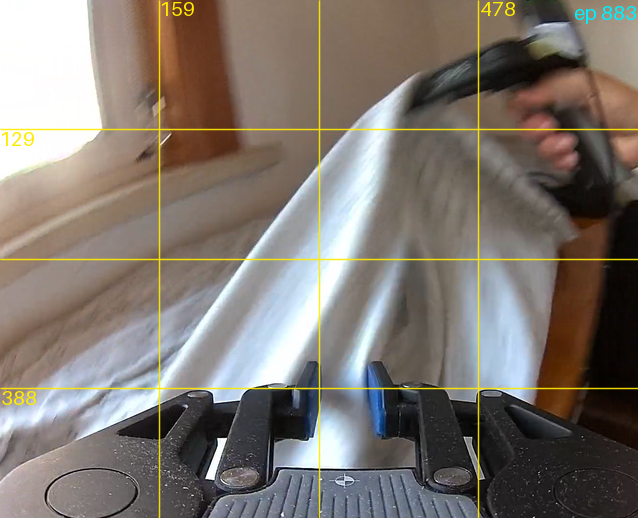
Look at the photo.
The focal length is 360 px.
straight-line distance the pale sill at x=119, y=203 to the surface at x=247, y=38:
28 centimeters
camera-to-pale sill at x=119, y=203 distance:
34 centimeters
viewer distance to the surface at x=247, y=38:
42 centimeters
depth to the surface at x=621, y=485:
4 centimeters
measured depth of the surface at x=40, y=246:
28 centimeters
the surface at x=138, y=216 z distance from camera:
35 centimeters
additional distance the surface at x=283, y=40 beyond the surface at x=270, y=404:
38 centimeters
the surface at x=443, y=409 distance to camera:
8 centimeters
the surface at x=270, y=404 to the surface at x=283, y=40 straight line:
53 centimeters
